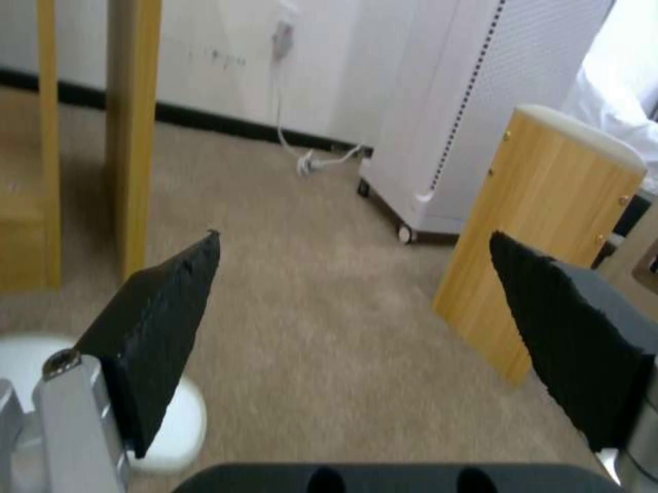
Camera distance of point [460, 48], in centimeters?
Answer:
Roughly 93.3 centimeters
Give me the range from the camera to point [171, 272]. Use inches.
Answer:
Roughly 3.7 inches
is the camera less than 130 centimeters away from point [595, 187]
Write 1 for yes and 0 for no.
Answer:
1
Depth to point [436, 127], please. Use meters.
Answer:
Roughly 0.997 meters
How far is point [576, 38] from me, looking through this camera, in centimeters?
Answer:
Roughly 108.2 centimeters
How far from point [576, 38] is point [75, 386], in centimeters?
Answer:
Roughly 143.4 centimeters
